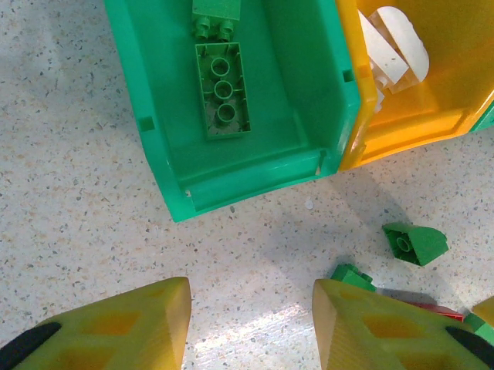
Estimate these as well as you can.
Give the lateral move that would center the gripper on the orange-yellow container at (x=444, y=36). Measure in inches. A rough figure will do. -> right by 6
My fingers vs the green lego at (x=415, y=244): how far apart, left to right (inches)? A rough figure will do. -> right by 5
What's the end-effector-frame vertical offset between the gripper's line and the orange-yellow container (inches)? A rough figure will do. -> up by 3
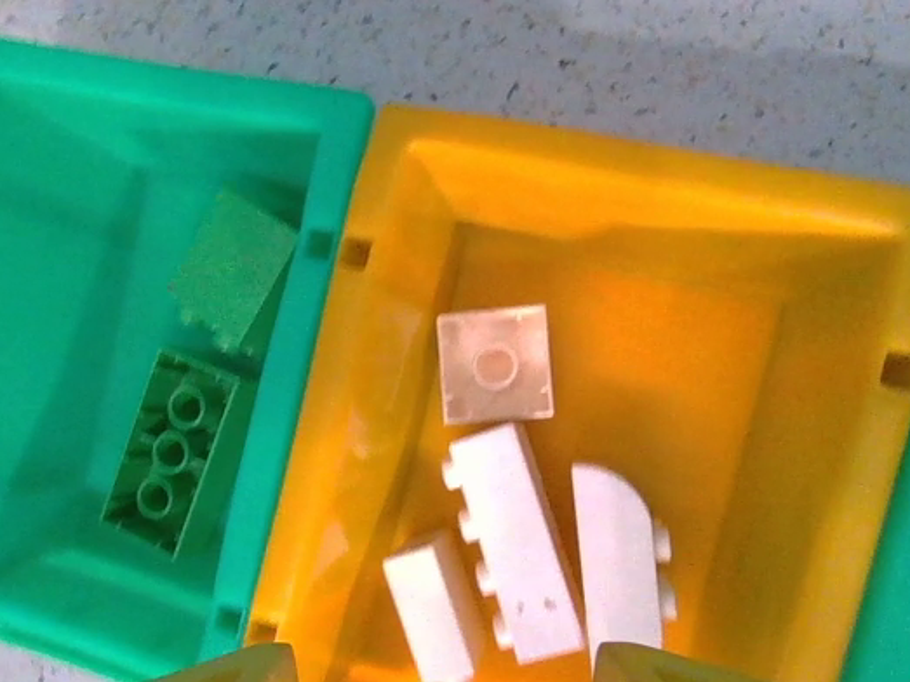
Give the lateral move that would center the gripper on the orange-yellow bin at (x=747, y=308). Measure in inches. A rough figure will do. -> right by 4
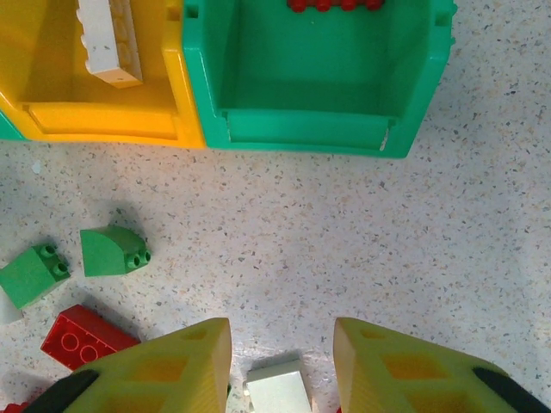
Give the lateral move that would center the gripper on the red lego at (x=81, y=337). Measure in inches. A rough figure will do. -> left by 5
